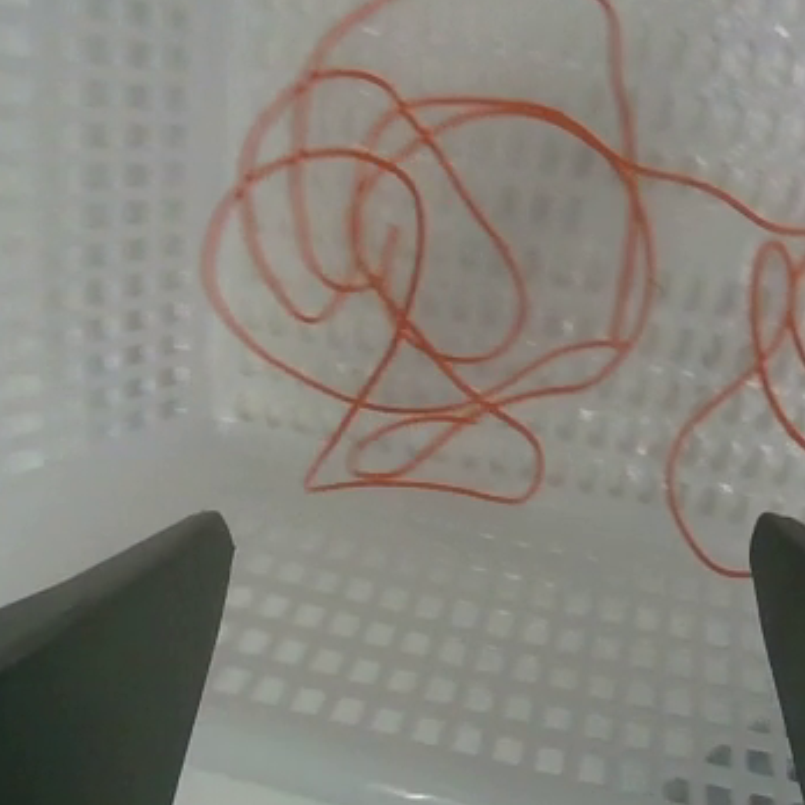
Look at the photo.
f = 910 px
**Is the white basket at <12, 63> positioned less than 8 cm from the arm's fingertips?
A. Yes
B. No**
B. No

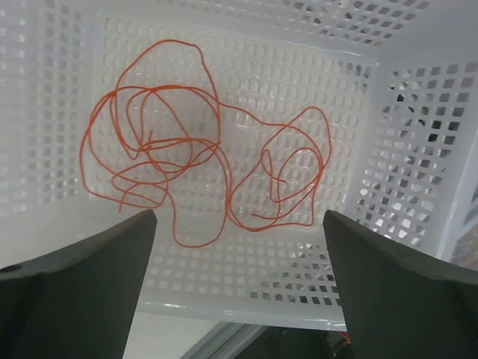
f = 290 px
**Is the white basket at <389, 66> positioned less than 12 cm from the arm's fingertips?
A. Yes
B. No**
B. No

